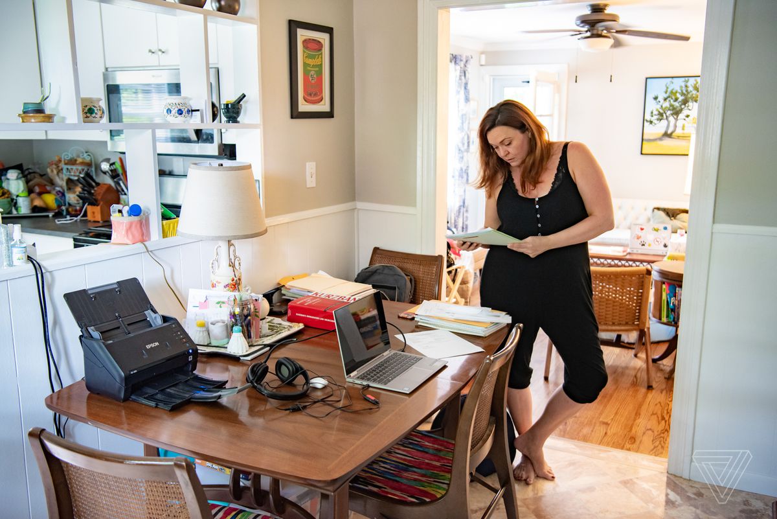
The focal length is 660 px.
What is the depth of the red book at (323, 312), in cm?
243.6
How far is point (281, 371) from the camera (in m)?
1.869
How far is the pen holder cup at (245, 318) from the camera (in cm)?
218.9
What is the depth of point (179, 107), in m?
2.441
